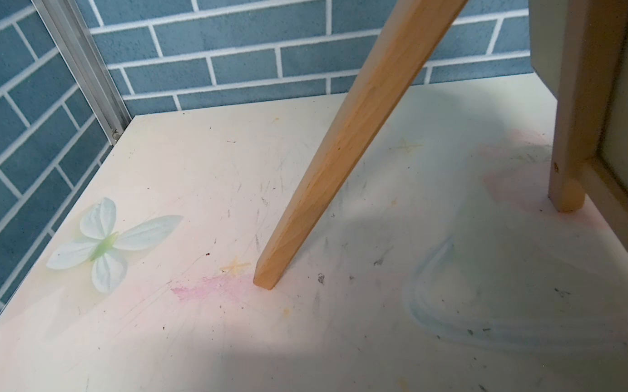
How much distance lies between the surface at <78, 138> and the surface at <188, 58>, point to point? 17 cm
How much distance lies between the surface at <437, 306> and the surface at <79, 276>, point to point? 26 cm
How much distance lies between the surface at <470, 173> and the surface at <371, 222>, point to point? 10 cm
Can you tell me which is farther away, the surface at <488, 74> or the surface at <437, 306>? the surface at <488, 74>
